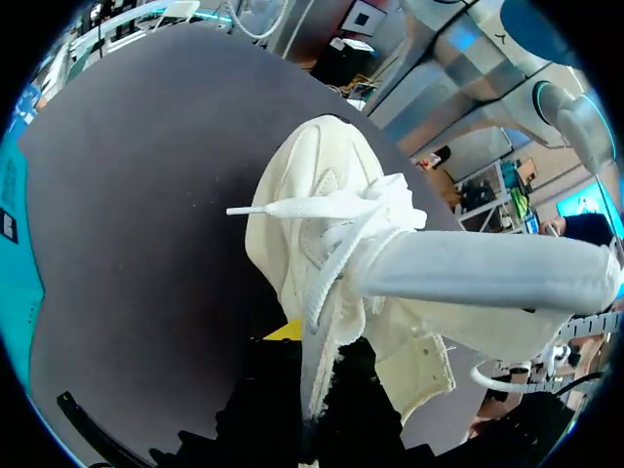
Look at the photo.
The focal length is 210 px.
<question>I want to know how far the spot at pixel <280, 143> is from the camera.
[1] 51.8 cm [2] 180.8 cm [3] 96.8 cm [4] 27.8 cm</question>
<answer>[4]</answer>
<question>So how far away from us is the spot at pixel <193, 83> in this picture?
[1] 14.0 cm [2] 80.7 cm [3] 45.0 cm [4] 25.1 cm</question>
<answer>[4]</answer>
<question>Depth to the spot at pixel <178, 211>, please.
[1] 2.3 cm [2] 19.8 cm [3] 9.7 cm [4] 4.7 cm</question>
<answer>[2]</answer>
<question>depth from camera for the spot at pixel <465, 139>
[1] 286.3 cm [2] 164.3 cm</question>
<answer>[2]</answer>
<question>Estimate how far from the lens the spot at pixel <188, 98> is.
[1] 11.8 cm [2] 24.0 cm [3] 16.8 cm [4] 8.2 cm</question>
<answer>[2]</answer>
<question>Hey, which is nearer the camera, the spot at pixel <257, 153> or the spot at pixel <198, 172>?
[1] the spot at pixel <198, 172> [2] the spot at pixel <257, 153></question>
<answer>[1]</answer>
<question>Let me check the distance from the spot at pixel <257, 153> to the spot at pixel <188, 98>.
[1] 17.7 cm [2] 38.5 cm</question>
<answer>[1]</answer>
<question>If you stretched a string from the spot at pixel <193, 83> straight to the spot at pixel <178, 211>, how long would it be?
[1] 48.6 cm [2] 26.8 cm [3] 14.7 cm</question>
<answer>[2]</answer>
